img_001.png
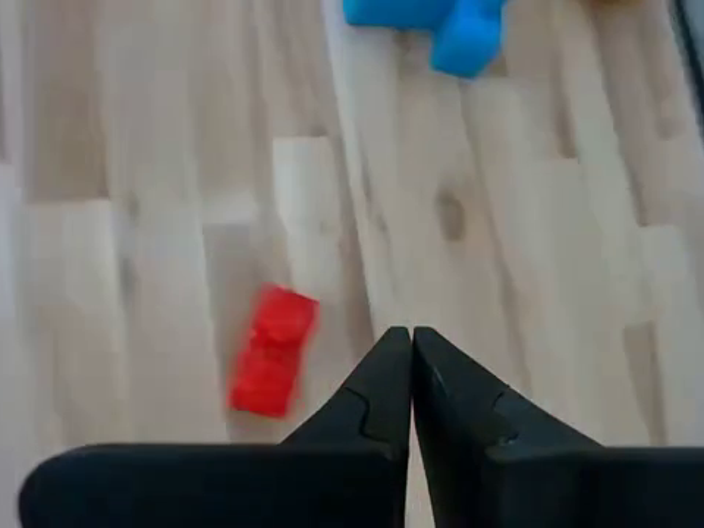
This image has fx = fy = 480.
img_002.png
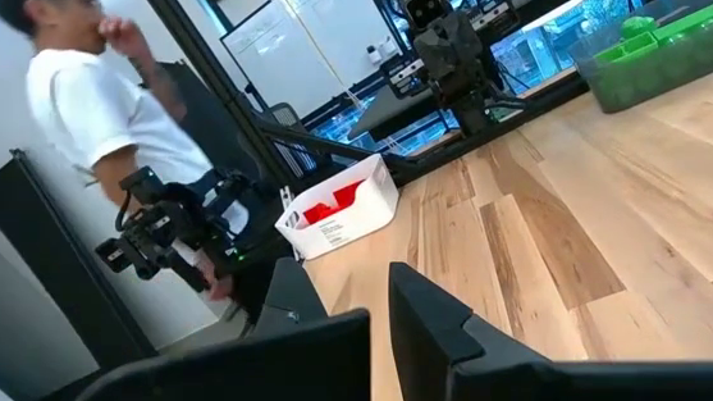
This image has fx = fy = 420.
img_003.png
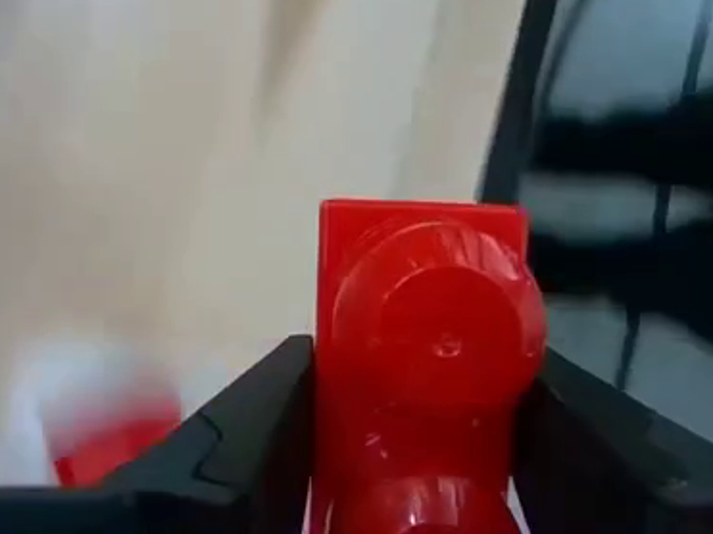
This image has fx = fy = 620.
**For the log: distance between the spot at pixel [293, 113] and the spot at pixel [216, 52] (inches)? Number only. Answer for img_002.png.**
38.2

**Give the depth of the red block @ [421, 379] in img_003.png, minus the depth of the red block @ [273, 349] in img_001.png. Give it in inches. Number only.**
-6.5

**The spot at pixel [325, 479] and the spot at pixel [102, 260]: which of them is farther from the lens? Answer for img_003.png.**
spot at pixel [102, 260]

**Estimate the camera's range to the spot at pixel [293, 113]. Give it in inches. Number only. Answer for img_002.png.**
115.7

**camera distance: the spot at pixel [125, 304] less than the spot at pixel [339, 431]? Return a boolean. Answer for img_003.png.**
false

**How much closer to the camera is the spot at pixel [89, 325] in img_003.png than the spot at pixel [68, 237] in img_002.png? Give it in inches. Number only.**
99.4

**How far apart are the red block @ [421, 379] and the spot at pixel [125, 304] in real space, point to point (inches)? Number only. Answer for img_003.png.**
6.7

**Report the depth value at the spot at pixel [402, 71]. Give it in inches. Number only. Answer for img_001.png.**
12.5

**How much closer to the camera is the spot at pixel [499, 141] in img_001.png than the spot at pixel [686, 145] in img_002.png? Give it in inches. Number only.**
3.1

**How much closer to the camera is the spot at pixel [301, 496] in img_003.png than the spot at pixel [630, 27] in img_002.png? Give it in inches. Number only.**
18.5

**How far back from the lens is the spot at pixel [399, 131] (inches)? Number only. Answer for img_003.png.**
11.1

